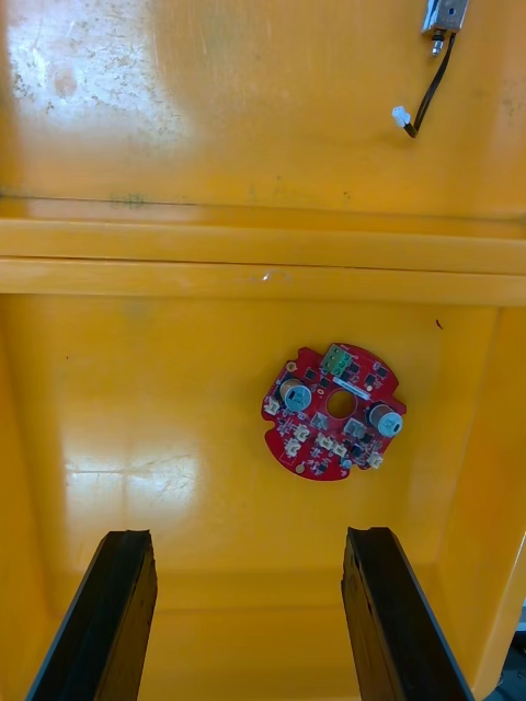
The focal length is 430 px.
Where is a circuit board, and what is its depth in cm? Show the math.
Location: (304, 434)
Endpoints: (297, 474), (368, 352)
Apparent size = sqrt((368 - 297)**2 + (474 - 352)**2) = 141 px
Real size ~ 9.2 cm
Depth = focal length * real size / apparent size = 430 * 9.2 / 141 = 28.1 cm
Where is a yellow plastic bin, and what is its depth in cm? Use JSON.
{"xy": [128, 358], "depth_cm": 26.1}
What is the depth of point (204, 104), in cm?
21.8
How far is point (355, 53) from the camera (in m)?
0.214
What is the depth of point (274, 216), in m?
0.229
